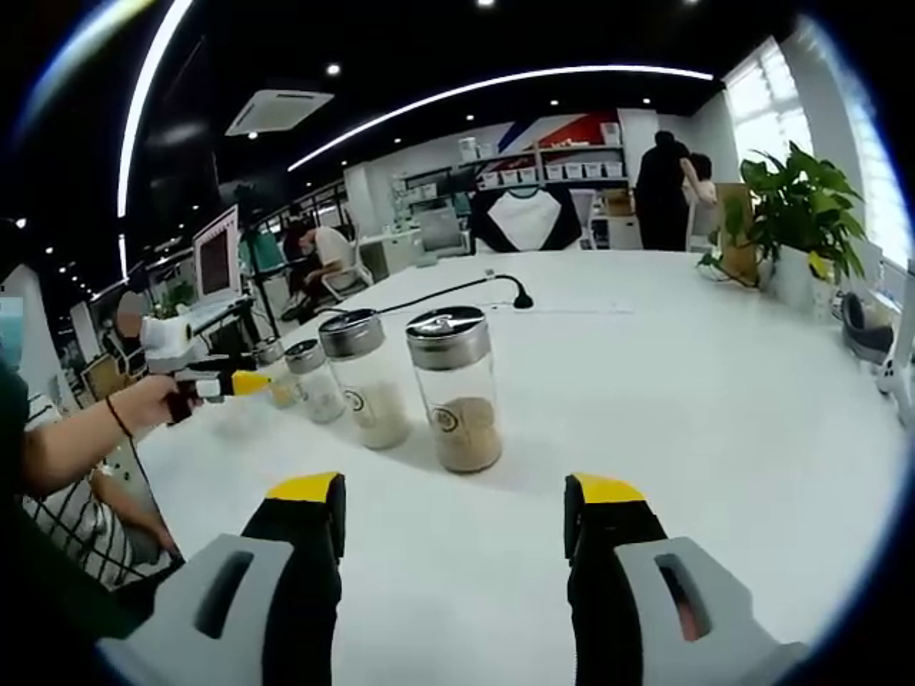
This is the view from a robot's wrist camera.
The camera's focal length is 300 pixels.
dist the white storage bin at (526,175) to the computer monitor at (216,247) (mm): 4858
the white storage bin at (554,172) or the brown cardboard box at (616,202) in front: brown cardboard box
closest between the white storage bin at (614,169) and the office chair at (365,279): office chair
